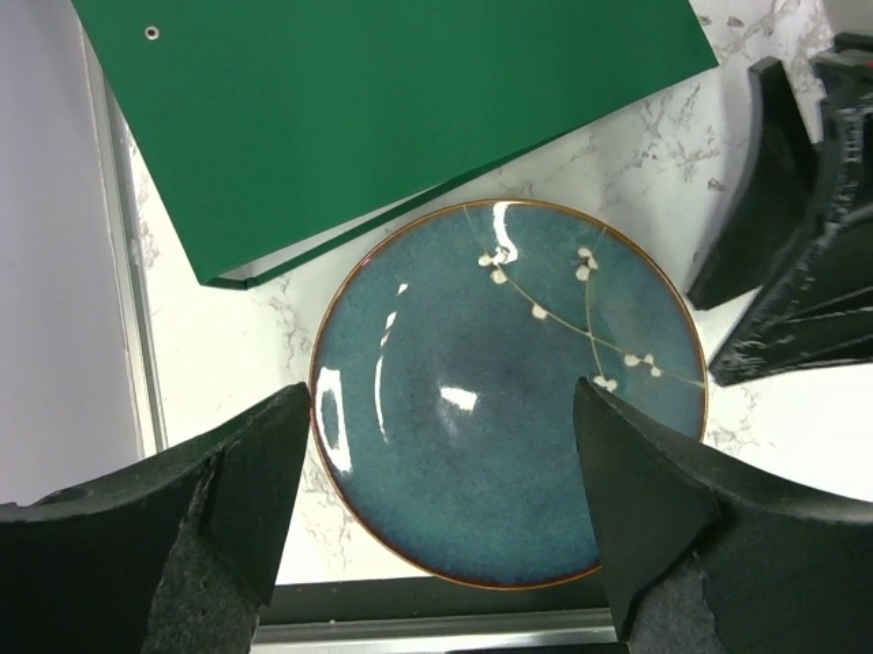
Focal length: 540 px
**Question:** How far does the camera sit from the plate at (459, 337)? Use inches. Return JSON.
**Answer:** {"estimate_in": 12}

**Question:** Side of the plate with respect to the end effector: left or right? Return JSON.
**Answer:** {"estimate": "right"}

**Question:** From fingertips to the marble at (656, 169), what's the distance? Use inches. Return JSON.
**Answer:** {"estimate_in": 9}

